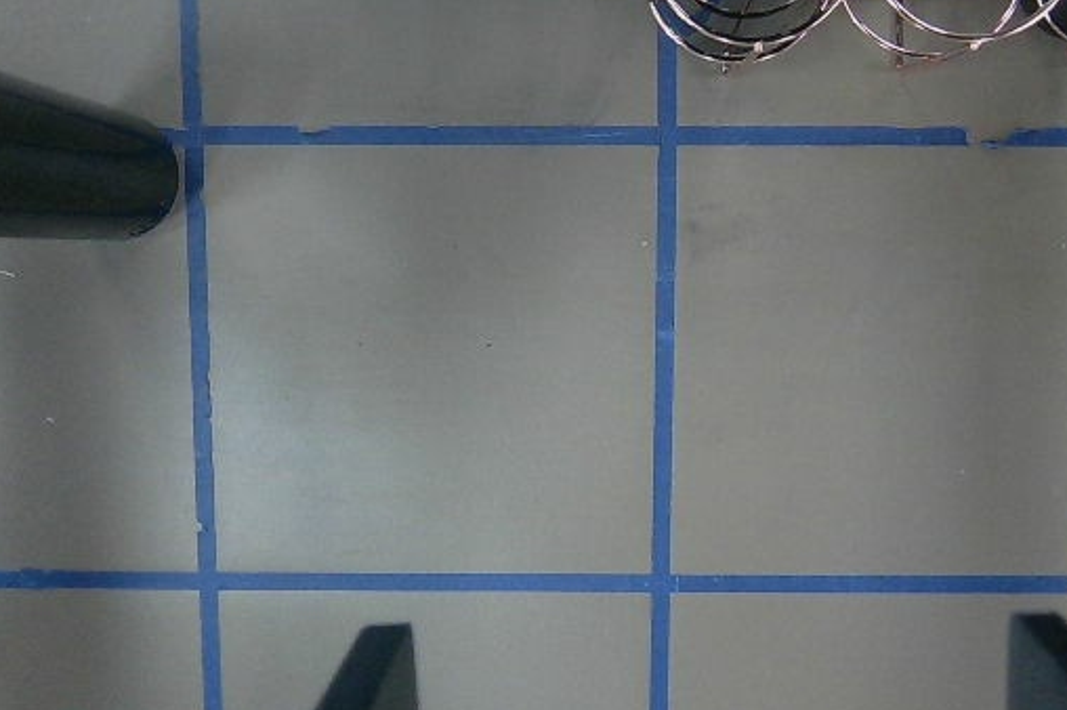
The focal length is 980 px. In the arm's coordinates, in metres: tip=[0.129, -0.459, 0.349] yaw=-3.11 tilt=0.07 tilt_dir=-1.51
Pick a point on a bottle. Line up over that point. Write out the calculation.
Bottle: at (51, 166)
Where the gripper would land: (660, 364)
Error right in the image: about -0.237 m
Error up in the image: about 0.101 m
Image right, in the arm's axes = (cos(yaw), sin(yaw)) = (cos(-3.11), sin(-3.11)) = (-1.000, -0.032)
Image up, in the arm's axes = (-sin(yaw), cos(yaw)) = (0.032, -1.000)
Move = error right * image right + error up * image up = -0.237 * (-1.000, -0.032) + 0.101 * (0.032, -1.000) = (0.240, -0.093) m
Goal = tip + move = (0.129, -0.459) + (0.240, -0.093) = (0.369, -0.552) m
Length of the move = sqrt(0.240^2 + (-0.093)^2) = 0.257 m
Lined up already (within 0.02 m)? 0.257 >= 0.02, so no
